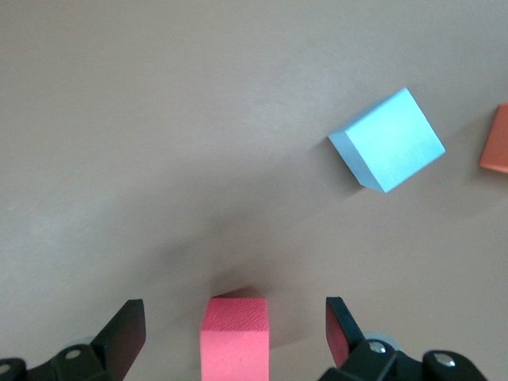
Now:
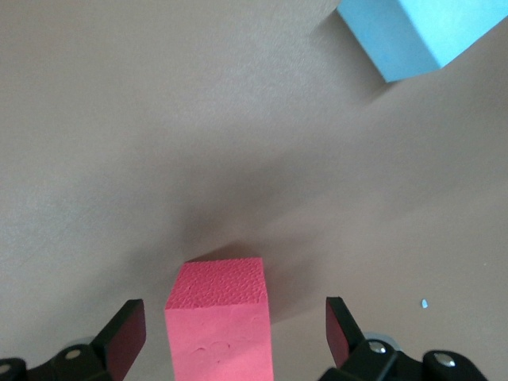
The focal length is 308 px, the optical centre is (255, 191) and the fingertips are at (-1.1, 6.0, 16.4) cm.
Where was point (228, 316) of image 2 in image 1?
[241, 339]
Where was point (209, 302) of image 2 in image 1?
[229, 328]
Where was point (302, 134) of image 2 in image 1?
[300, 212]
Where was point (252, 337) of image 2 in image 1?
[256, 355]
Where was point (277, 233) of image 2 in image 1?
[278, 282]
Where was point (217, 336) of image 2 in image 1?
[233, 352]
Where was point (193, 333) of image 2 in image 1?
[217, 349]
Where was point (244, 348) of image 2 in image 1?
[250, 362]
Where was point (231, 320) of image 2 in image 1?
[243, 341]
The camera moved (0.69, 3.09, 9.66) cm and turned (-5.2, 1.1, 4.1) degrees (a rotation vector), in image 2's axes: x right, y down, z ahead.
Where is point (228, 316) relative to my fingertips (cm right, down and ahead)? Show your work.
In image 1: (241, 339)
Lens distortion: small
Without the rotation = (241, 339) rotated by (5.2, -1.1, -4.1) degrees = (245, 307)
Shift in x = 245 - 228 = 17 px
Pixels from centre = 245 - 255 = -10 px
Depth = (focal length * move right - pixels from centre * move ahead) / shift = (308 * 0.69 - (-10) * 9.66) / 17 = (212.52 - (-96.6)) / 17 = 309.12 / 17 = 18.2 cm
Right of the camera = (x - centre x) * depth / focal length = (228 - 255) * 18.2 / 308 = -1.6 cm
Down from the camera = (y - centre y) * depth / focal length = (316 - 191) * 18.2 / 308 = 7.4 cm
From the fingertips = (right, down, depth) - fingertips = (-1.6, 7.4, 18.2) - (-1.1, 6.0, 16.4) = (-0.5, 1.4, 1.8) cm
Between the fingers? no
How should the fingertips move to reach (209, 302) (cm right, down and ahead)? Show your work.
In image 1: (229, 328)
Lens distortion: small
Without the rotation = (229, 328) rotated by (5.2, -1.1, -4.1) degrees = (233, 298)
Shift in x = 233 - 209 = 24 px
Pixels from centre = 233 - 255 = -22 px
Depth = (focal length * move right - pixels from centre * move ahead) / shift = (308 * 0.69 - (-22) * 9.66) / 24 = (212.52 - (-212.52)) / 24 = 425.04 / 24 = 17.7 cm
Right of the camera = (x - centre x) * depth / focal length = (209 - 255) * 17.7 / 308 = -2.6 cm
Down from the camera = (y - centre y) * depth / focal length = (302 - 191) * 17.7 / 308 = 6.4 cm
From the fingertips = (right, down, depth) - fingertips = (-2.6, 6.4, 17.7) - (-1.1, 6.0, 16.4) = (-1.5, 0.4, 1.3) cm
Between the fingers? maybe
